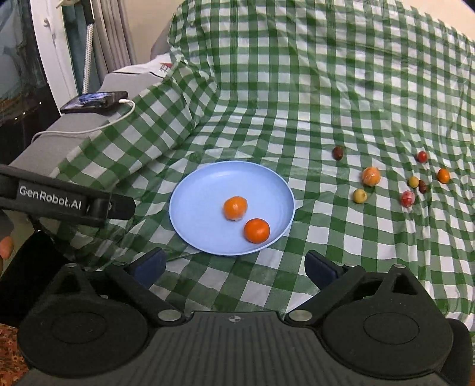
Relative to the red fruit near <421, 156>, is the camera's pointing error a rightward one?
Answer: no
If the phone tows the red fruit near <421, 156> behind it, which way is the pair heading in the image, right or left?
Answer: left
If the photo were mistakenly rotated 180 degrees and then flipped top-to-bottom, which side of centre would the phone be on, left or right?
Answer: right
